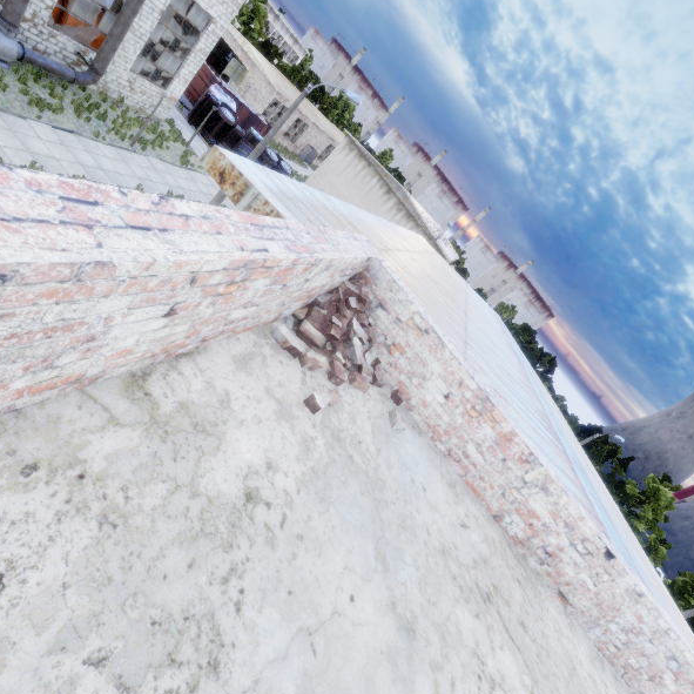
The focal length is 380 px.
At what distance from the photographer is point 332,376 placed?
321cm

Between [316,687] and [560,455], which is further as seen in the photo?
[560,455]

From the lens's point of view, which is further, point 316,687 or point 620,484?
point 620,484

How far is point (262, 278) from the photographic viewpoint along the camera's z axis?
1965 mm

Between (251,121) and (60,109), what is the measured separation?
67.5 feet

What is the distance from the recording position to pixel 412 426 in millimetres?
4009

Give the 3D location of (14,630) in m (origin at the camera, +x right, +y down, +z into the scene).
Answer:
(-0.90, 0.77, 1.03)

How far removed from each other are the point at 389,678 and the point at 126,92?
97.4 ft

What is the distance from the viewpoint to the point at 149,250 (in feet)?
3.75

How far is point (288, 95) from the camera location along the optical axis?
45328mm

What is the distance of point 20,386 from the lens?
1.23 metres

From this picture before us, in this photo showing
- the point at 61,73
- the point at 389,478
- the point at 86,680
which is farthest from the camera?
the point at 61,73

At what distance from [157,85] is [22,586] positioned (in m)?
30.2

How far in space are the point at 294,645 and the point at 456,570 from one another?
1.78 metres

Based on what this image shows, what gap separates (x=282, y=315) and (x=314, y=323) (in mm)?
398

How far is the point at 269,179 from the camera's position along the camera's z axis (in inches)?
206

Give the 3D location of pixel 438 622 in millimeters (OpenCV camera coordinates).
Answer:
(587, 1762, 2365)

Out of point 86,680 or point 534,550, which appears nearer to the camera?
point 86,680

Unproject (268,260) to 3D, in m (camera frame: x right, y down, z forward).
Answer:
(-0.37, -0.41, 1.79)

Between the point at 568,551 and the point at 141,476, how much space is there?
14.3ft

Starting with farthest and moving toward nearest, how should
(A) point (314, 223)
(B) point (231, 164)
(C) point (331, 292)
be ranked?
1. (A) point (314, 223)
2. (B) point (231, 164)
3. (C) point (331, 292)

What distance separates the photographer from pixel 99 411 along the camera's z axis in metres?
1.57

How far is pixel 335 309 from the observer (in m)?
3.64
